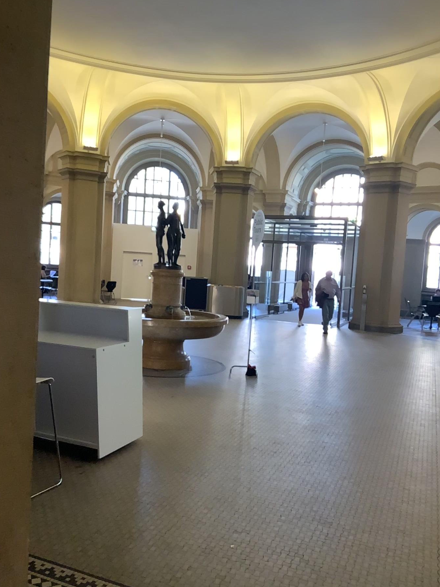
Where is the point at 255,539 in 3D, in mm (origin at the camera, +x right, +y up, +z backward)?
(206, -1427, -3046)

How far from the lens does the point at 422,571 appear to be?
2841mm

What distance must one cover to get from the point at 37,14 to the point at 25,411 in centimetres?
122

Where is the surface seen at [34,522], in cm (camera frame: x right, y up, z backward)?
(-109, -134, -308)

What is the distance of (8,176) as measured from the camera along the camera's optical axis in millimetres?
1510

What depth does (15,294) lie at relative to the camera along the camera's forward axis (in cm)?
158

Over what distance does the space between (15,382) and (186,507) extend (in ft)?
7.00

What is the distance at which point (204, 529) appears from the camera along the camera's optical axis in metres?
3.11

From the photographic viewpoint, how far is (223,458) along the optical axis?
4253 mm

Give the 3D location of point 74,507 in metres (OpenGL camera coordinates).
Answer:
(-0.92, -1.35, -3.30)

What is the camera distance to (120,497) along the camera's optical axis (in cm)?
347

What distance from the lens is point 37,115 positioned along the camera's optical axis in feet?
5.22

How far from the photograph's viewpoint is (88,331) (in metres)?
4.76

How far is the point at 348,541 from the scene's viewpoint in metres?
3.09

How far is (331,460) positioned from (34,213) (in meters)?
3.52

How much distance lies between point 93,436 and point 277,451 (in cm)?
155

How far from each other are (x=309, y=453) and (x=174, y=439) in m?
1.18

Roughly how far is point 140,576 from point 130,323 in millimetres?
2456
